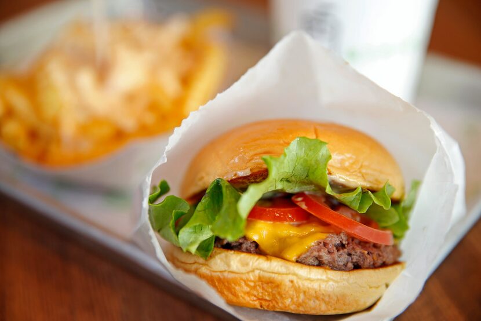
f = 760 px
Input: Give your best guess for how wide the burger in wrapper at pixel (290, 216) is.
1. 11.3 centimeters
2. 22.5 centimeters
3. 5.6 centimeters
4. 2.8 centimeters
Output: 1. 11.3 centimeters
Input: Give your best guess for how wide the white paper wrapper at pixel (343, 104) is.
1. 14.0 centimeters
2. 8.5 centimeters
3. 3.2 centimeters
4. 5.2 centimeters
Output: 1. 14.0 centimeters
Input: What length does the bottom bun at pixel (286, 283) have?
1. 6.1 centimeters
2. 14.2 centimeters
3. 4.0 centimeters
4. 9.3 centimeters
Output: 4. 9.3 centimeters
